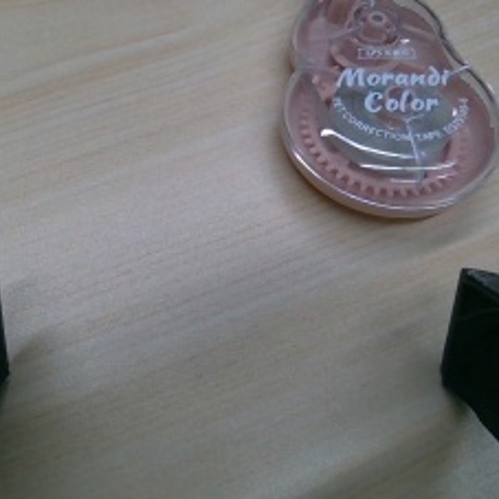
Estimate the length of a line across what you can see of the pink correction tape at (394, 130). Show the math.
Physical size ≈ 5.4 cm
Opposite edges: (284, 108), (497, 108)
Size in pixels = 497 - 284 = 213 px
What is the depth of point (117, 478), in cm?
9.1
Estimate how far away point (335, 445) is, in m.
0.093
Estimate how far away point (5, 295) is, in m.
0.108
